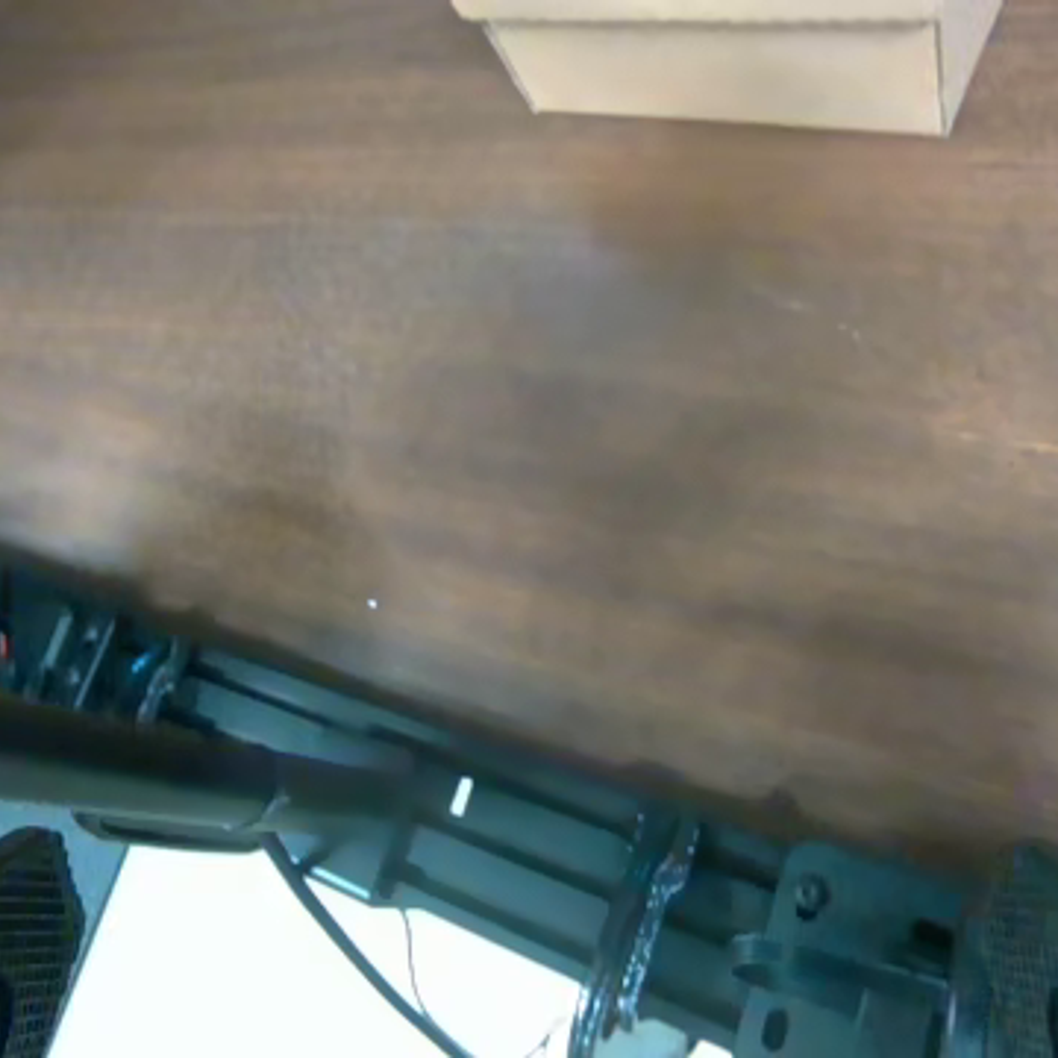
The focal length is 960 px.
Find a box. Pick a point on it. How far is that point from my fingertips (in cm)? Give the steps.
Where the fingertips would meet: pixel (533, 876), depth ≈ 9.5 cm
Box: pixel (815, 63), depth ≈ 35.0 cm
Forward = object depth − fingertip depth = 35.0 − 9.5 = 25.5 cm
Right of the fingertips ≈ 10.4 cm
Down from the fingertips ≈ -20.5 cm
Straight-line distance = √(forward² + right² + down²) = √(25.5² + 10.4² + (-20.5)²) = 34.3 cm
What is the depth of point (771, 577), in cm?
32.7
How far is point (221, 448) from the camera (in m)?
0.466
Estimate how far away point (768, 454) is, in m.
0.343
